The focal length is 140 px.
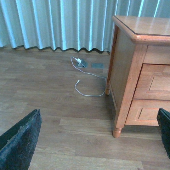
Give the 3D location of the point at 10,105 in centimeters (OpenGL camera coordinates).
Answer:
(-47.3, -13.0, -88.8)

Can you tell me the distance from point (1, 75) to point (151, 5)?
154.3 cm

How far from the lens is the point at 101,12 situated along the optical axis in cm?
147.0

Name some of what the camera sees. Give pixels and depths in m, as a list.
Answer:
- wooden floor (22,85): 1.070 m

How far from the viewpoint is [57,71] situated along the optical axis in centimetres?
127.5

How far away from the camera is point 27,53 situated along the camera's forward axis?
159.5 centimetres

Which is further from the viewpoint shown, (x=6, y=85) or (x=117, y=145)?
(x=6, y=85)

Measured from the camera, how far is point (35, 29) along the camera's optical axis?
1.537 meters

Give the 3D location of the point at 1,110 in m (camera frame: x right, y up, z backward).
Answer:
(-0.508, -0.158, -0.844)

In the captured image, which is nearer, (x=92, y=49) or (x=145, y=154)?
(x=145, y=154)

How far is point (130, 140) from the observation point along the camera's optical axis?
70.5 centimetres

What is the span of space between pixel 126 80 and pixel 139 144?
14.51 inches

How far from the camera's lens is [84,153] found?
64.0 cm

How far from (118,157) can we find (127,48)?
473 millimetres

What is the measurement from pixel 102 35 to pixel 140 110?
120.9 cm

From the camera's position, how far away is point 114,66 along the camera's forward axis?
0.769 metres

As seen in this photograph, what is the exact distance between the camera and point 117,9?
1451mm

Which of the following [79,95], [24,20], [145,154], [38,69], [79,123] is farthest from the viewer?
[24,20]
